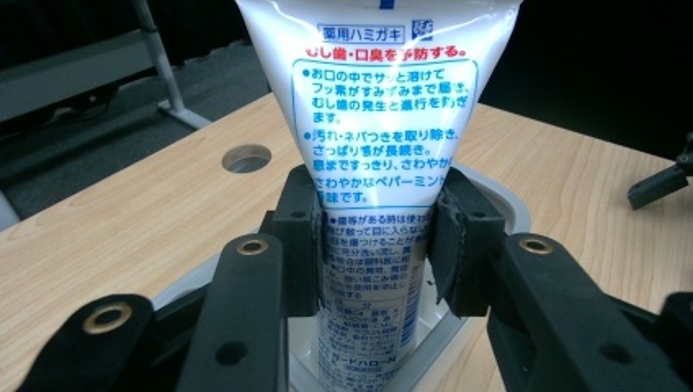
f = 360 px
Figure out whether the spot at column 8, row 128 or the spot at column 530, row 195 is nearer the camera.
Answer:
spot at column 530, row 195
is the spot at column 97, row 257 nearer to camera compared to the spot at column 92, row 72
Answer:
yes
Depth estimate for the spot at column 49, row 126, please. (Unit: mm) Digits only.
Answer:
1629
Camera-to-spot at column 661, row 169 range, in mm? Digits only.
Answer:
341
